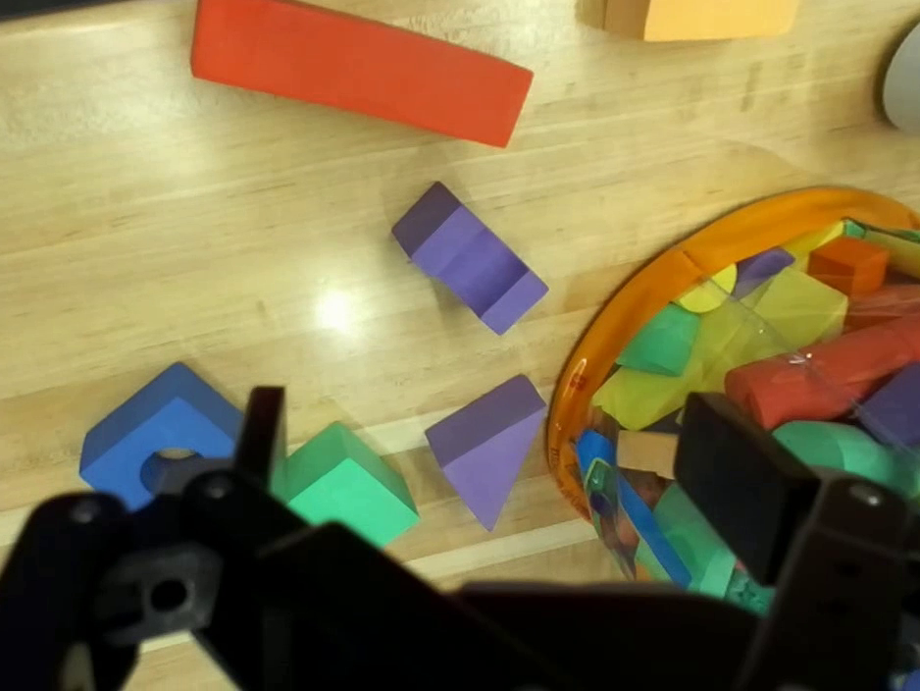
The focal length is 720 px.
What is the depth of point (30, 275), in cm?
36.4
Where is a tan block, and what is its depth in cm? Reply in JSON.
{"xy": [707, 20], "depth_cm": 32.7}
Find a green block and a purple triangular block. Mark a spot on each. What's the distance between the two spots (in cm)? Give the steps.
Green block: at (351, 490), depth ≈ 42.7 cm
Purple triangular block: at (486, 446), depth ≈ 43.6 cm
Gap across the image ≈ 8.6 cm
Depth gap = 43.6 − 42.7 = 0.9 cm
Distance = √(gap across the image² + depth gap²) = √(8.6² + 0.9²) = 8.6 cm
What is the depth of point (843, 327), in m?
0.385
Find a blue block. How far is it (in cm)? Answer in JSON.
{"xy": [146, 421], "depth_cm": 38.0}
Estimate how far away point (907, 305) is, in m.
0.373
